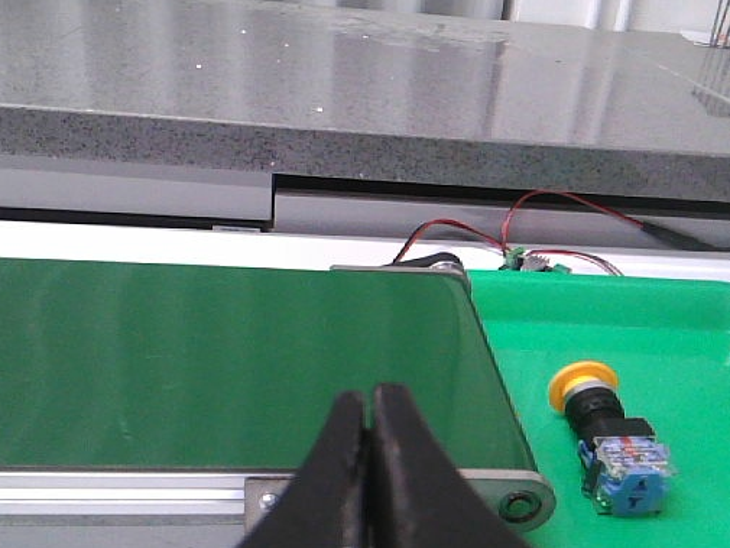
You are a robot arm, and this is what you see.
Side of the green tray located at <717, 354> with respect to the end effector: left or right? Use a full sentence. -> Measured against the claw, the green tray located at <717, 354> lies right.
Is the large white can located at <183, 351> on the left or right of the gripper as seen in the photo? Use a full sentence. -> This photo doesn't show any large white can.
